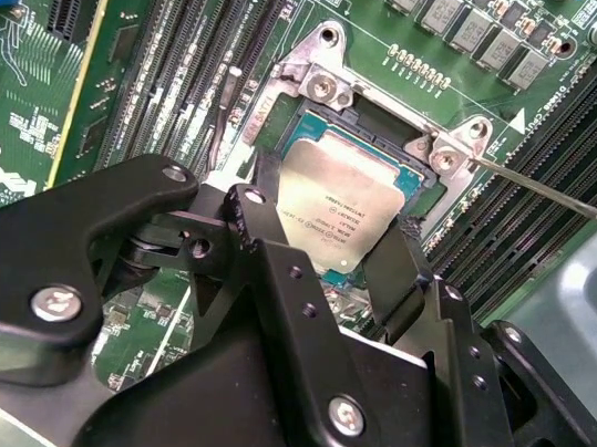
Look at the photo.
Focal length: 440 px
Which has the larger depth value, point (240, 292) or point (346, 92)? -> point (346, 92)
How far back from point (311, 376) is point (182, 153) along the optical axis (inches)? -> about 3.3in
what is distance of point (242, 20) to the camera
[inches] -> about 5.0in
